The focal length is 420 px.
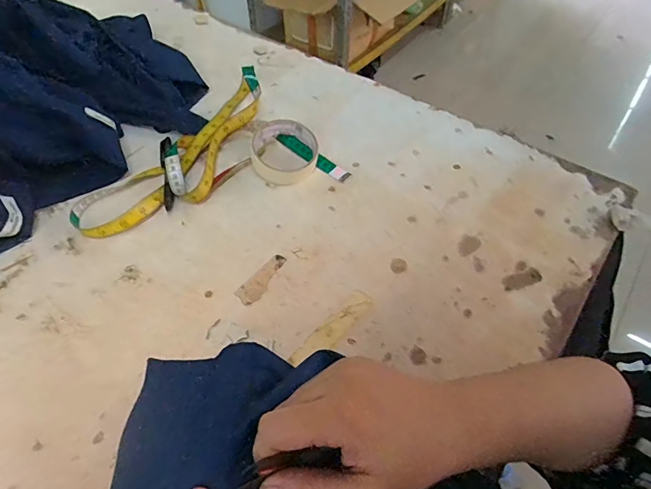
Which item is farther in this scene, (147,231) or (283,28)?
(283,28)

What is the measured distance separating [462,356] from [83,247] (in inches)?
16.38

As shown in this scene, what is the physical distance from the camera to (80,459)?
1.108 ft

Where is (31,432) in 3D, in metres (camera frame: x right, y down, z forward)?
(-0.247, 0.158, 0.354)

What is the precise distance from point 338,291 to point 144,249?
0.718 feet

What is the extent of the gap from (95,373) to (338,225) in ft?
0.926

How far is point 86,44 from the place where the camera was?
0.607 meters

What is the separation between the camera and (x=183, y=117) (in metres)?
0.603

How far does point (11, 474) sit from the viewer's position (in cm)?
33.6

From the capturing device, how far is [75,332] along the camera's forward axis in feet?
1.341

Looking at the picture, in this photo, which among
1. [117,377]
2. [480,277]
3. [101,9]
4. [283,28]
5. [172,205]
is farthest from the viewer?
[283,28]

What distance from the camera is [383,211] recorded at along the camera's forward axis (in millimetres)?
496

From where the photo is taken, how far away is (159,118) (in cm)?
59.5

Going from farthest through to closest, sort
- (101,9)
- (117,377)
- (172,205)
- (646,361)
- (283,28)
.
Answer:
(283,28) → (101,9) → (172,205) → (117,377) → (646,361)

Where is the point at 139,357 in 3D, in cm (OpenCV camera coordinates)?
(-17.3, 10.5, 39.1)

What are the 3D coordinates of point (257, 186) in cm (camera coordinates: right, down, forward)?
(-8.5, -7.2, 52.4)

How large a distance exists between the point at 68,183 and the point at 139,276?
174 mm

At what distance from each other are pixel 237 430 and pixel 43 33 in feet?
1.966

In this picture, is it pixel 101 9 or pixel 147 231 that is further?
pixel 101 9

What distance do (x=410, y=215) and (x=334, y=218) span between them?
90mm

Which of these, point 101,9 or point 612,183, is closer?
point 612,183

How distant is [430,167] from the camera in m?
0.536

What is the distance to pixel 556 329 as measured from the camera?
0.397 metres
